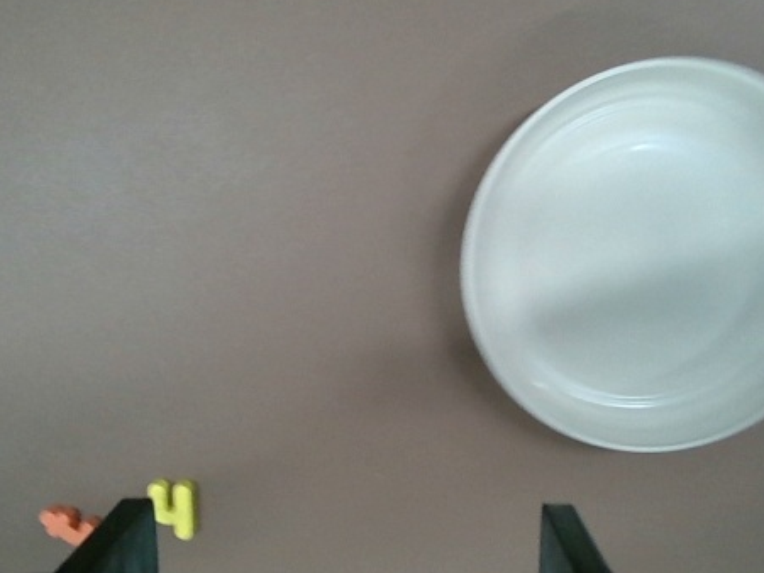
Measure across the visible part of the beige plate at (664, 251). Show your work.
Actual size ≈ 20.0 cm
Opposite edges: (662, 58), (662, 451)
Size in pixels = 451 − 58 = 393 px
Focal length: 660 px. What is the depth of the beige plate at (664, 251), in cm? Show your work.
Distance from the camera = focal length × actual size ÷ size in pixels = 660 × 20.0 ÷ 393 = 33.6 cm
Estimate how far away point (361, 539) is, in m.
0.38
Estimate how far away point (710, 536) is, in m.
0.38
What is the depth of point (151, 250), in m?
0.35
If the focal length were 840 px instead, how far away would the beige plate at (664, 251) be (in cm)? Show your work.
Distance from the camera = focal length × actual size ÷ size in pixels = 840 × 20.0 ÷ 393 = 42.7 cm
